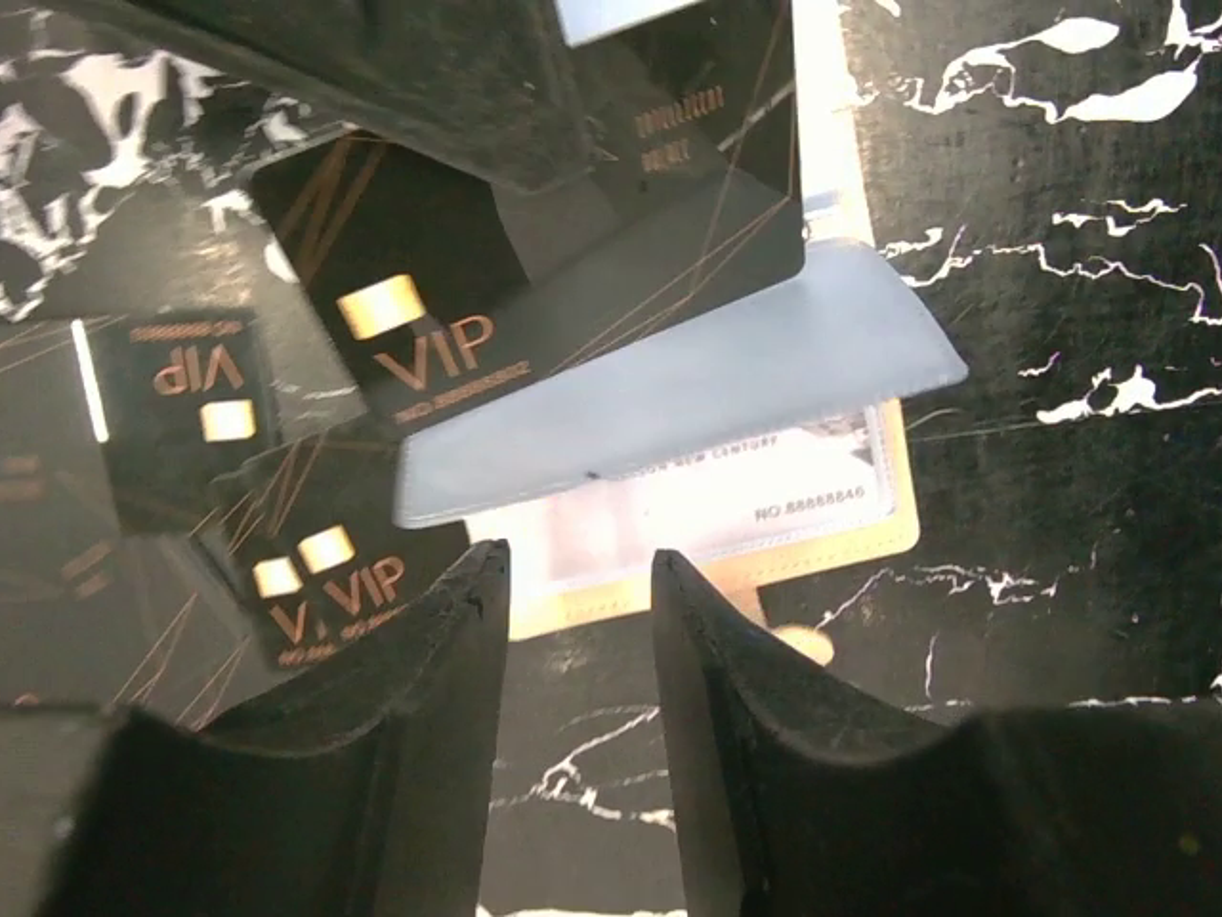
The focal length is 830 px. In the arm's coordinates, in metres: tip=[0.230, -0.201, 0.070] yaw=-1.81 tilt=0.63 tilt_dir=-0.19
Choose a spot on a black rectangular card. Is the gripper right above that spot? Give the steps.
Black rectangular card: pixel (558, 251)
Going straight down, the gripper lands at: (585, 495)
Error right in the image ≈ -0.003 m
Error up in the image ≈ 0.055 m
Image right, in the arm's axes = (cos(yaw), sin(yaw)) = (cos(-1.81), sin(-1.81)) = (-0.237, -0.972)
Image up, in the arm's axes = (-sin(yaw), cos(yaw)) = (0.972, -0.237)
Move = error right · image right + error up · image up = -0.003 · (-0.237, -0.972) + 0.055 · (0.972, -0.237) = (0.054, -0.010) m
Target = tip + move = (0.230, -0.201) + (0.054, -0.010) = (0.284, -0.211) m
Length of the move = √(0.054² + (-0.010)²) = 0.055 m
Lined up (within 0.02 m)? 0.055 ≥ 0.02, so no
